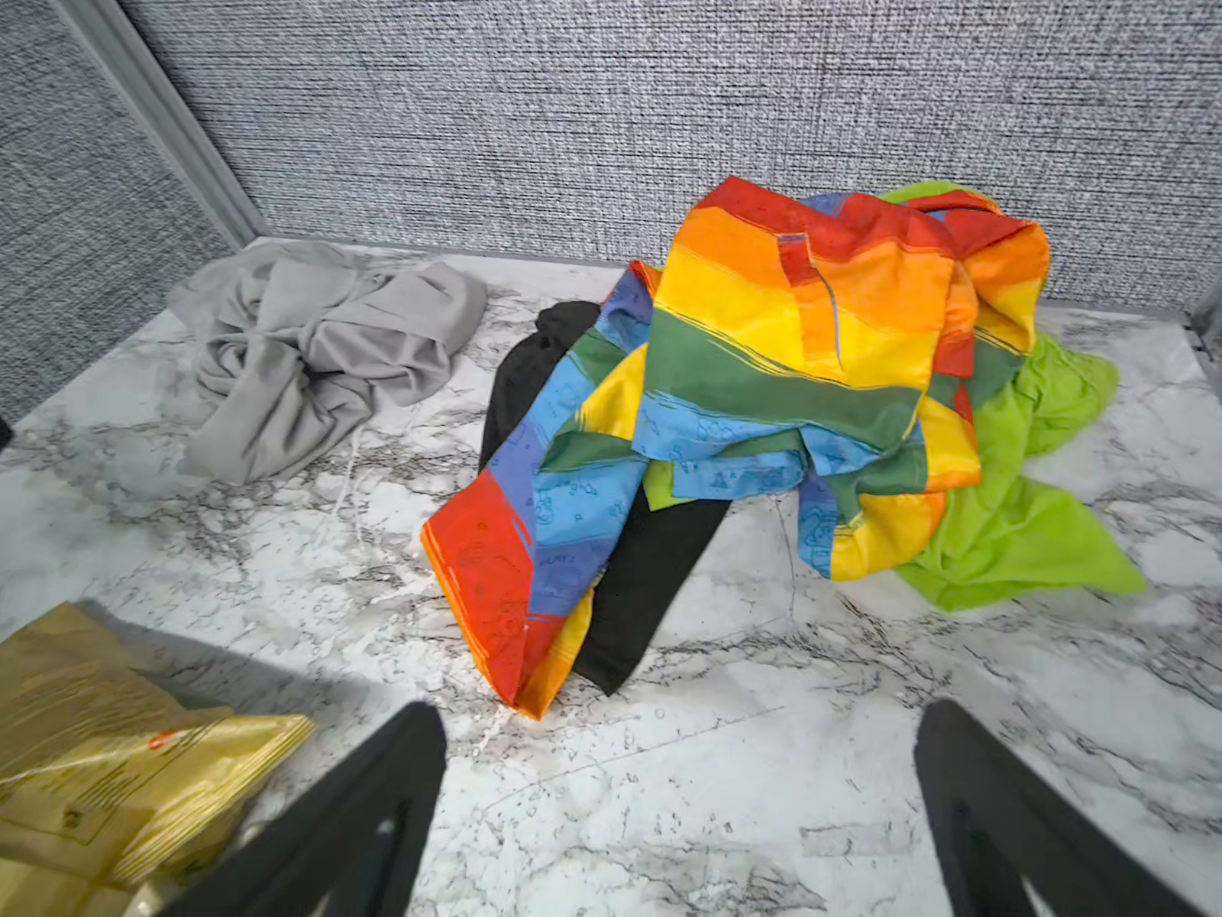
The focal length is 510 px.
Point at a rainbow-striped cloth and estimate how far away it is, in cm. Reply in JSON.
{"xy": [772, 364], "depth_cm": 34.8}
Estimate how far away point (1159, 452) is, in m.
0.40
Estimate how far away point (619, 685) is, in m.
0.32
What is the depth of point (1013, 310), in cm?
35.8
